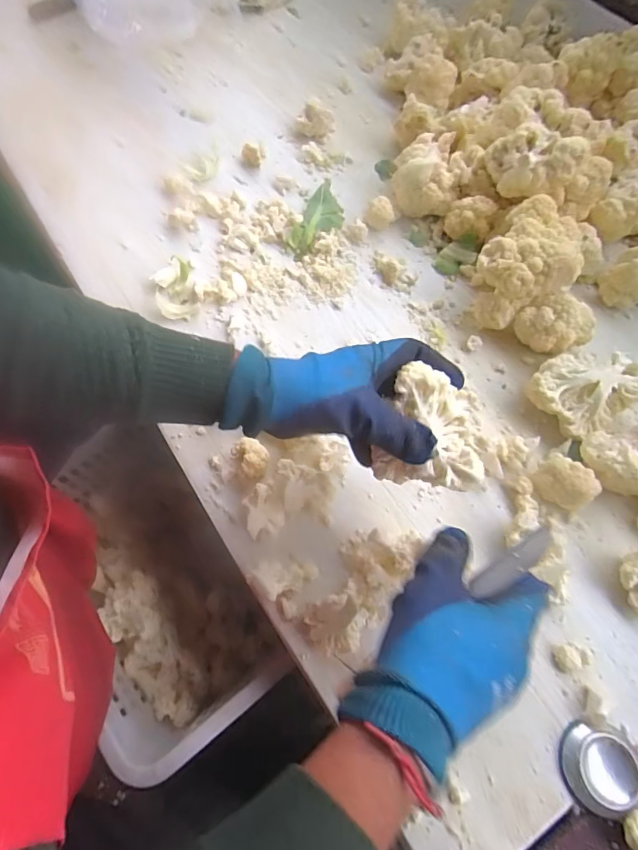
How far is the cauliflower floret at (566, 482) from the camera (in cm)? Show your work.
Edge pixels: (538, 463), (593, 501)
Physical size ≈ 6.6 cm
Apparent size = sqrt((593 - 538)^2 + (501 - 463)^2) = 67 px
Focal length ≈ 460 px
Distance from the camera = focal length * physical size / apparent size = 460 * 6.6 / 67 = 45.3 cm
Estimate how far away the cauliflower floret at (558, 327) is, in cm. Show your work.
Edge pixels: (511, 324), (594, 324)
Physical size ≈ 9.7 cm
Apparent size = 594 - 511 = 83 px
Distance from the camera = focal length * physical size / apparent size = 460 * 9.7 / 83 = 53.8 cm
